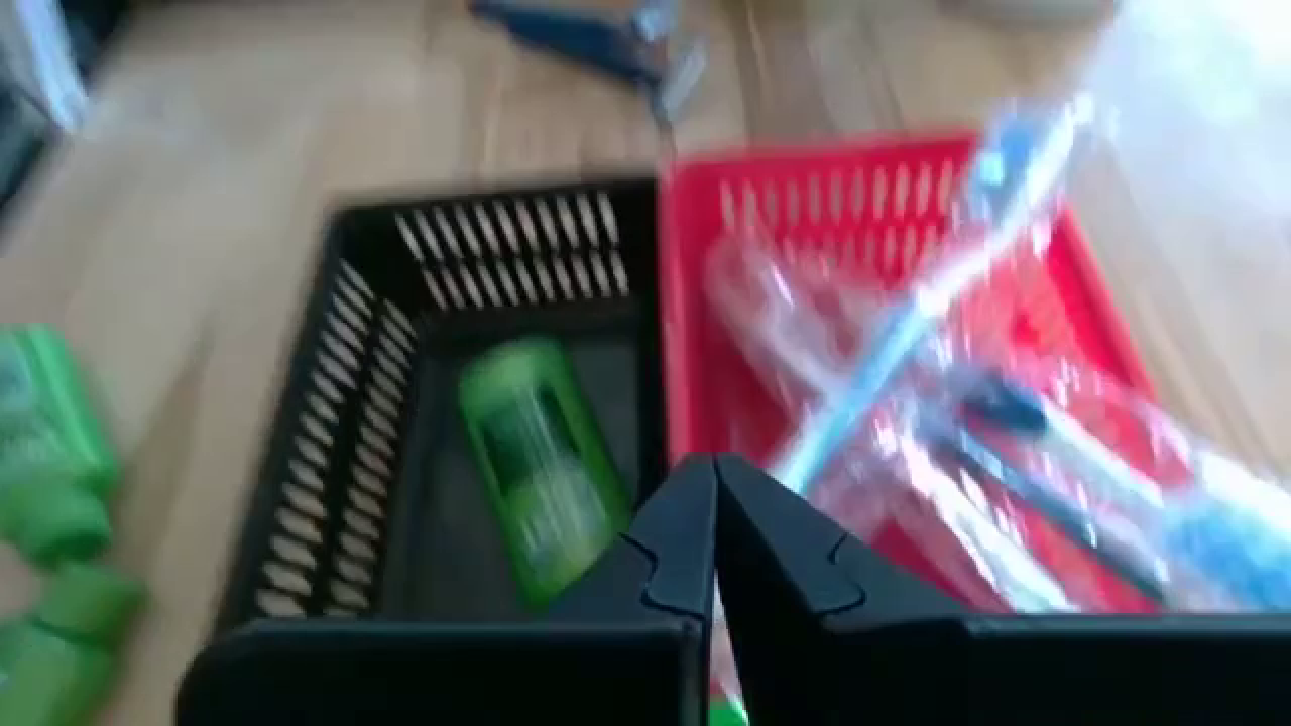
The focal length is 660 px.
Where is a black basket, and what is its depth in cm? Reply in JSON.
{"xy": [454, 273], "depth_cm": 23.4}
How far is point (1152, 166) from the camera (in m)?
0.260
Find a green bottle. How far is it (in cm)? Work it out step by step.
Location: (557, 493)
Endpoints: (486, 488), (605, 448)
Apparent span = √((605 - 486)² + (488 - 448)²) = 126 px
Actual span ≈ 3.7 cm
Depth = focal length · actual span / apparent span = 660 · 3.7 / 126 = 19.4 cm
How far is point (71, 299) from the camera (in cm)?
27.8
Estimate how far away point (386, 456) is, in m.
0.215
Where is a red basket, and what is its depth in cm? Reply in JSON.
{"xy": [850, 202], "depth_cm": 21.4}
